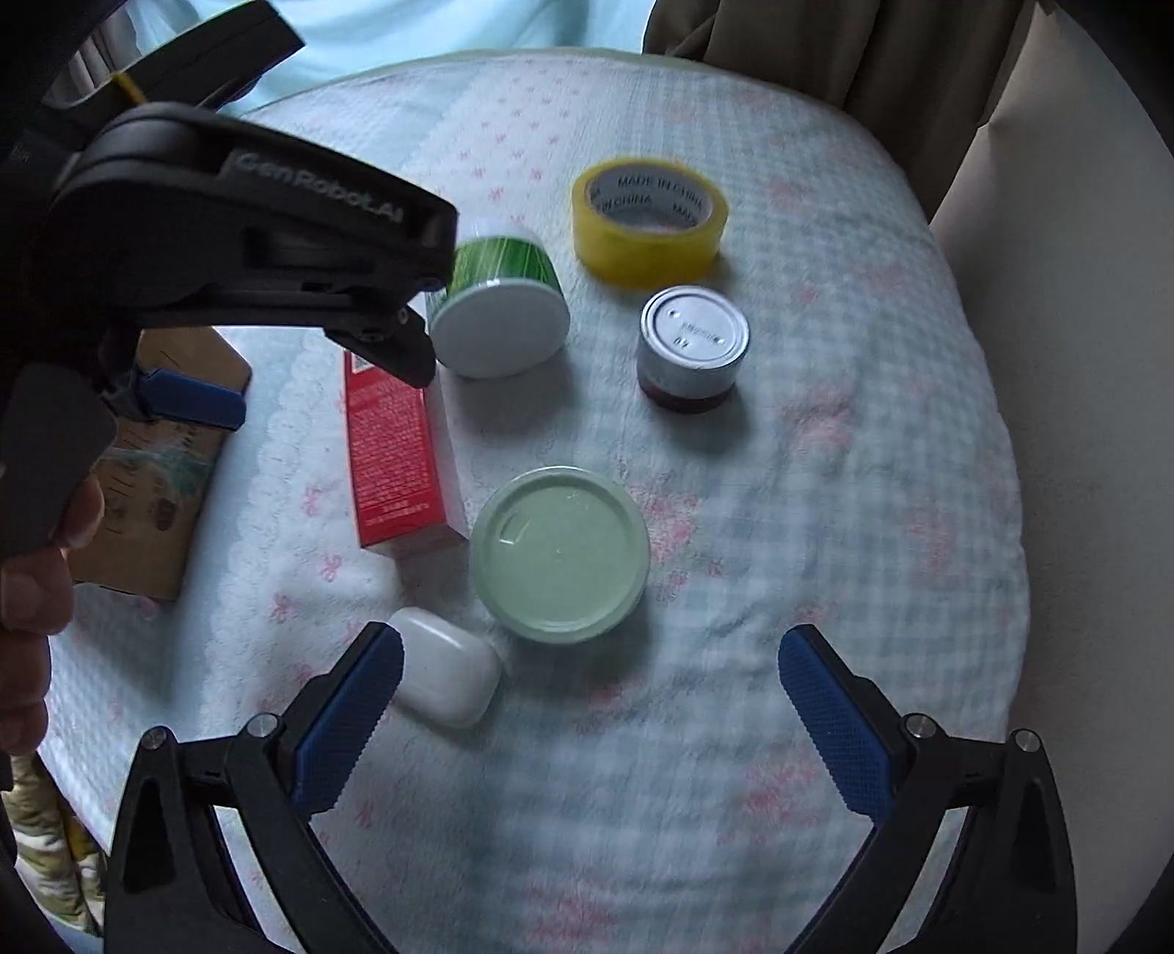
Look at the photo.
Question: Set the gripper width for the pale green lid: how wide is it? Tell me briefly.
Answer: Around 6.6 cm across.

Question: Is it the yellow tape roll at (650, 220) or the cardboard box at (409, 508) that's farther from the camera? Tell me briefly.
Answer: My answer is the yellow tape roll.

